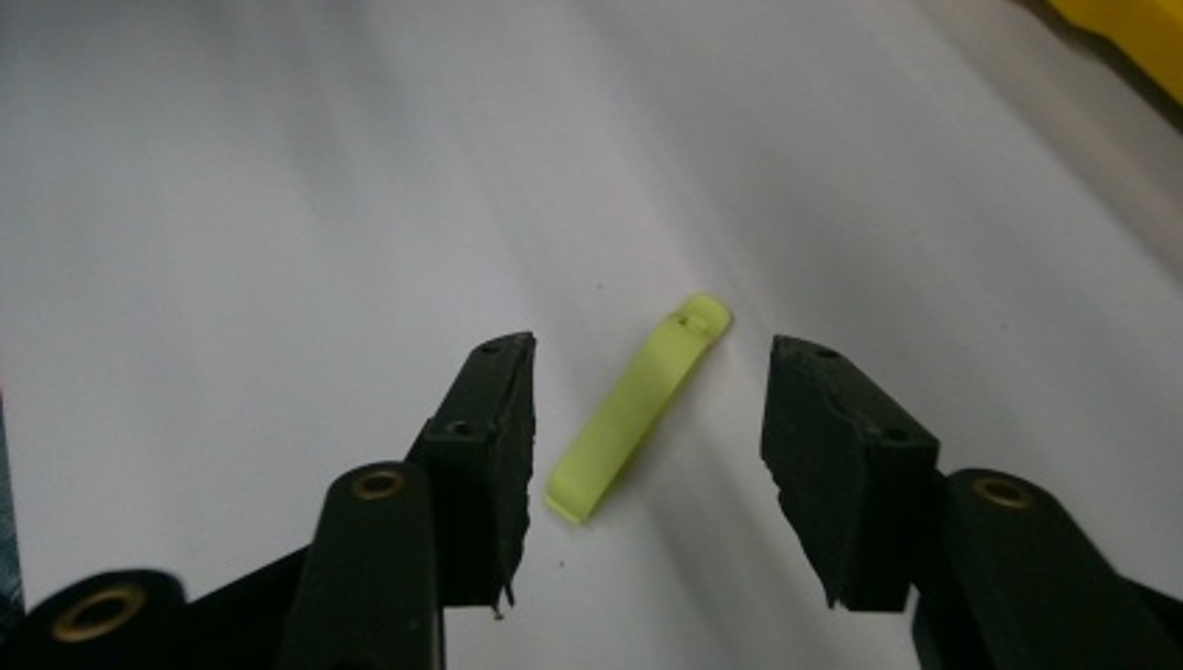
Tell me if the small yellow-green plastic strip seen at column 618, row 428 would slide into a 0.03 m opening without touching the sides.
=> yes
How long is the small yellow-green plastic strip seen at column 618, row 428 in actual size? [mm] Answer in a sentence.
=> Lengthwise, the small yellow-green plastic strip seen at column 618, row 428 comes in at around 69 mm.
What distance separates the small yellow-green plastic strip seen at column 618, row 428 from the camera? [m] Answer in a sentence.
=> In camera coordinates, the small yellow-green plastic strip seen at column 618, row 428 has a depth of 0.147 m.
